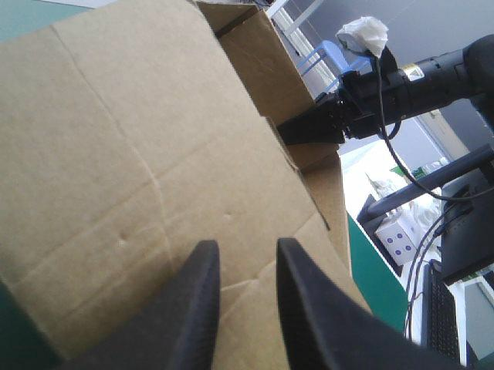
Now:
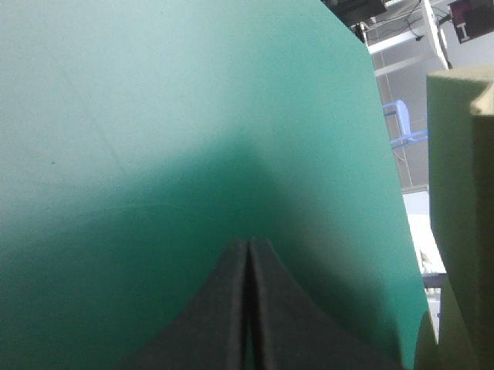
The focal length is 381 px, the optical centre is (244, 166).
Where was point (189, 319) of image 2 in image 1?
on the gripper
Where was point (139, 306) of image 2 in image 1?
out of view
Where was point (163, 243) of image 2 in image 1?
out of view
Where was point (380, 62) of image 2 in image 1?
[297, 11]
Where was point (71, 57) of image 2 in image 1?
out of view
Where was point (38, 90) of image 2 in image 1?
out of view
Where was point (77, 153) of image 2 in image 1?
out of view
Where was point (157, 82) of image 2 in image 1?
out of view
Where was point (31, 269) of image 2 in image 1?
out of view
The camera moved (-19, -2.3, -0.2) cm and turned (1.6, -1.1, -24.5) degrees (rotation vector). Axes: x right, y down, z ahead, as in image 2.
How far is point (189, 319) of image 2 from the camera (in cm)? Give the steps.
Same point in image 1: it moves with the camera, so can't triangulate
Depth by eye ≈ 7.5 cm
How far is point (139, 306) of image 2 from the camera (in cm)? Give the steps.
Same point in image 1: out of view, so can't triangulate
Depth by eye ≈ 19.5 cm
